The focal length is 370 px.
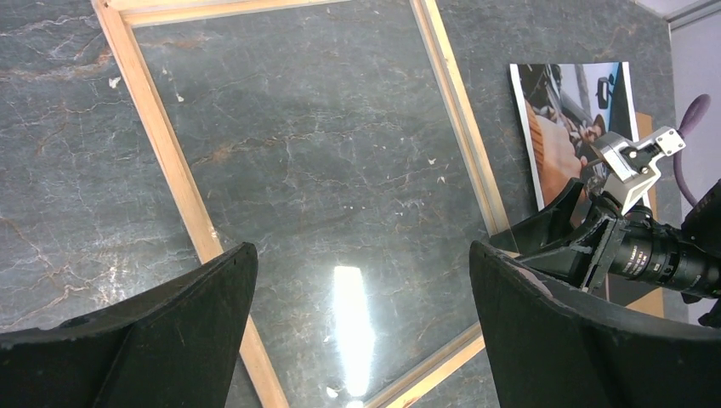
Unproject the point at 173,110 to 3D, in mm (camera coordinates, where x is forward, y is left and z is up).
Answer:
(308, 163, 81)

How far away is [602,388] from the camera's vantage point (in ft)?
0.215

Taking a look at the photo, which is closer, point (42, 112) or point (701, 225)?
point (42, 112)

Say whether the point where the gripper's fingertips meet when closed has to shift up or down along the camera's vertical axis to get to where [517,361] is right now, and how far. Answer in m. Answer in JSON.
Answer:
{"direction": "down", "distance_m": 0.025}

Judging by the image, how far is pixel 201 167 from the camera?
1.036ft

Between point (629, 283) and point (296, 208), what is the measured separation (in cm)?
56.7

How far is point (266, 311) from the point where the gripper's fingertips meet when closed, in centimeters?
21.8

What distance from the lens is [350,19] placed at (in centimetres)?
39.4

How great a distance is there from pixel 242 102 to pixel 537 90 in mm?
409

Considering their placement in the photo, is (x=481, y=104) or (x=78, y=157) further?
(x=481, y=104)

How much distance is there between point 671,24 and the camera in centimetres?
74.3

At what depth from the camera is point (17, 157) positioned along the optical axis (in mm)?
260

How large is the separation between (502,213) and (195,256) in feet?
1.161

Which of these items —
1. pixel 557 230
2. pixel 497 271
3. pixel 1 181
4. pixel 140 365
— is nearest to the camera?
pixel 140 365

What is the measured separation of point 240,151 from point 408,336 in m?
0.257

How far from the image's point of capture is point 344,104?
38.3cm

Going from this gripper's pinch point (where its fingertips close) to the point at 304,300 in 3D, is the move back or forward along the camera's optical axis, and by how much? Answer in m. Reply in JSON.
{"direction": "forward", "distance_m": 0.200}

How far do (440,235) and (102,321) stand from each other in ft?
1.252

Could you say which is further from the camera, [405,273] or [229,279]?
[405,273]

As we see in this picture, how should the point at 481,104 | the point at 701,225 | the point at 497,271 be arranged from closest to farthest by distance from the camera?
1. the point at 497,271
2. the point at 701,225
3. the point at 481,104

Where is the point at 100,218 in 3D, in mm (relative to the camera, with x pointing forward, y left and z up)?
(280, 204, -10)

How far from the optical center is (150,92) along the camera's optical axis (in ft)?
0.986

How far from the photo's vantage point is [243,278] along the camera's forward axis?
13.2 cm

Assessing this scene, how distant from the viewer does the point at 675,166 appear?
0.645 m

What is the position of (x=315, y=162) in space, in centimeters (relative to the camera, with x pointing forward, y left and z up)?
(36.4, 5.1, 4.2)

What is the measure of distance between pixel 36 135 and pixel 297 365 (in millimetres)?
277

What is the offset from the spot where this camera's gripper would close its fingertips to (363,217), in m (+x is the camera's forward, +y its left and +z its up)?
(0.234, 0.001, 0.006)
